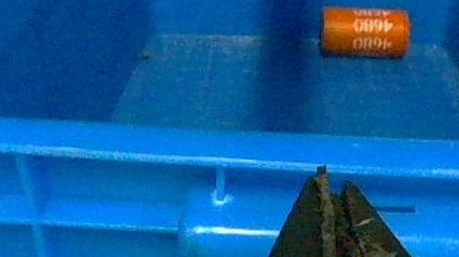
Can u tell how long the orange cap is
About 7.9 centimetres.

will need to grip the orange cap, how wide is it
About 4.2 centimetres.

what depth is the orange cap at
About 53.7 centimetres.

